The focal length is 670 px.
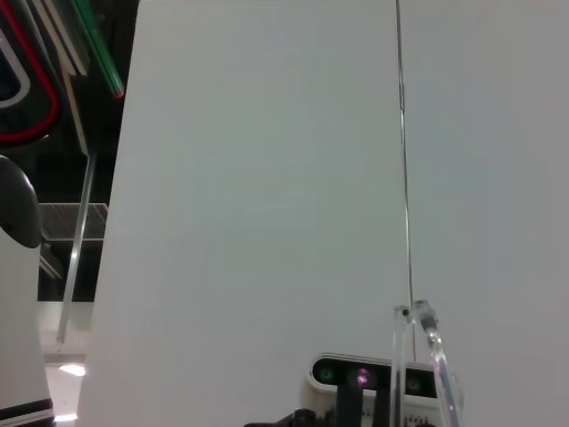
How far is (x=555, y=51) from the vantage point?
92.7cm

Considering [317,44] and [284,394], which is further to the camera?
[317,44]

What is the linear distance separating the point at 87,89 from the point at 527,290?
3169 mm

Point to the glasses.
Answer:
(446, 387)

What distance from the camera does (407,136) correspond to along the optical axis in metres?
0.875

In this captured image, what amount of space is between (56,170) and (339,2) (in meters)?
3.514

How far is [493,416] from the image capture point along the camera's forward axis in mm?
741

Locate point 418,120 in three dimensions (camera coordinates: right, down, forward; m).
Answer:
(0.178, -0.123, 0.885)

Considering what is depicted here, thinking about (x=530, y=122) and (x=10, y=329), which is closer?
(x=10, y=329)

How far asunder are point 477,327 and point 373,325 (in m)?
0.121

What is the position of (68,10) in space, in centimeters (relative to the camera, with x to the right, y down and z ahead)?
(-95.4, -89.7, 301.6)

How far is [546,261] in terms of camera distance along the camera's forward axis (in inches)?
31.74

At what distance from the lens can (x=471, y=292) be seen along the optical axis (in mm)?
791

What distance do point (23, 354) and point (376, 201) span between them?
510 mm

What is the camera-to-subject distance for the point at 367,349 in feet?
2.495

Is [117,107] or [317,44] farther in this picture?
[117,107]

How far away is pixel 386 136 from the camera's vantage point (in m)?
0.875

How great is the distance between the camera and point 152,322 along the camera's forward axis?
0.776 metres
